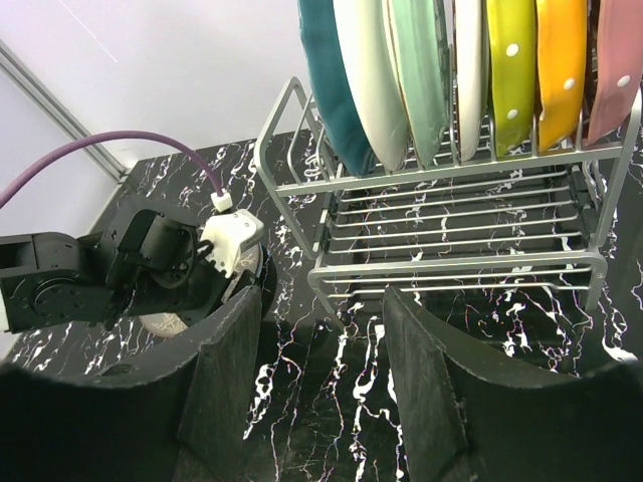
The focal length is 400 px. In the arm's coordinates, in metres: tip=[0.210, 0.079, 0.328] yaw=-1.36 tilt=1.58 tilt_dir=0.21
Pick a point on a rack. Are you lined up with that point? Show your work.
Rack: at (442, 261)
Spot straight below the gripper: (441, 467)
Error right in the picture ≈ 0.047 m
Error up in the picture ≈ 0.182 m
Picture right, in the arm's axes = (cos(yaw), sin(yaw)) = (cos(-1.36), sin(-1.36)) = (0.209, -0.978)
Picture up, in the arm's axes = (-sin(yaw), cos(yaw)) = (0.978, 0.209)
Move = error right × picture right + error up × picture up = 0.047 × (0.209, -0.978) + 0.182 × (0.978, 0.209) = (0.188, -0.008) m
Goal = tip + move = (0.210, 0.079) + (0.188, -0.008) = (0.398, 0.071) m
Length of the move = √(0.188² + (-0.008)²) = 0.188 m
Lined up (within 0.02 m)? 0.188 ≥ 0.02, so no
